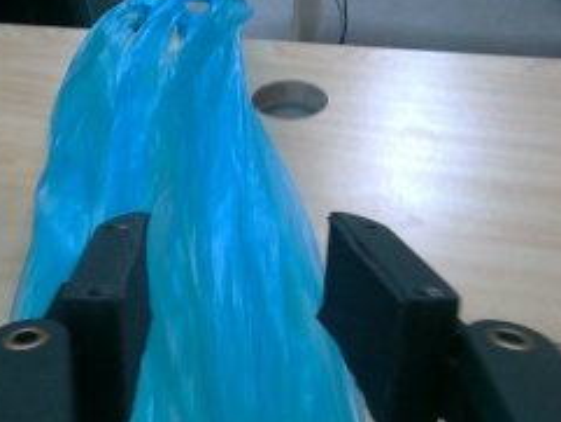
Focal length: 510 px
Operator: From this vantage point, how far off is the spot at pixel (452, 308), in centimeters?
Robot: Looks like 7.5 cm.
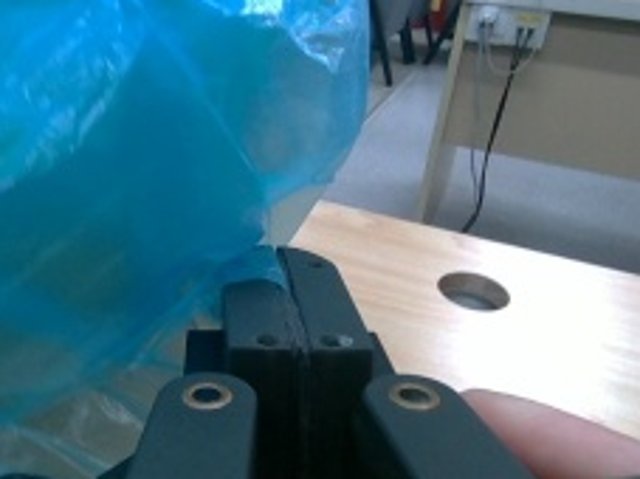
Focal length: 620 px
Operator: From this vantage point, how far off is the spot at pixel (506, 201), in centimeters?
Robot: Looks like 222.5 cm.
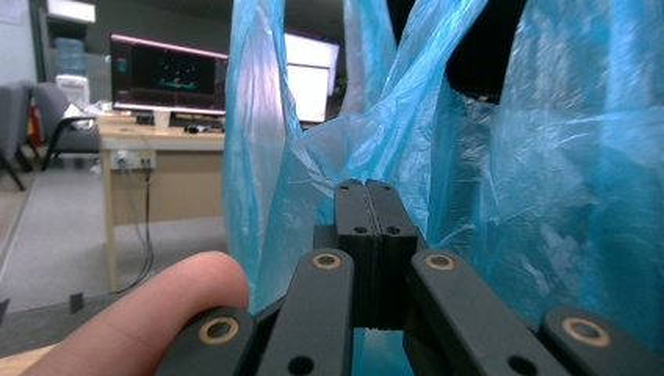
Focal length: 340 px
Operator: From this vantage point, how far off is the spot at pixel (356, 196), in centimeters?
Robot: Looks like 10.4 cm.
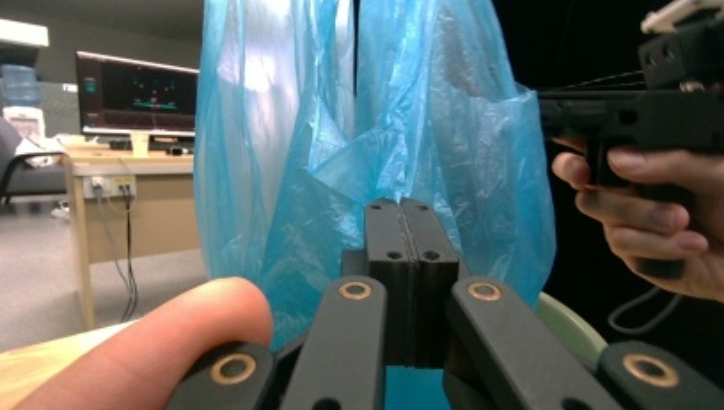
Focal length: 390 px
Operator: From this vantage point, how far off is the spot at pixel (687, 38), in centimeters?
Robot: Looks like 21.1 cm.
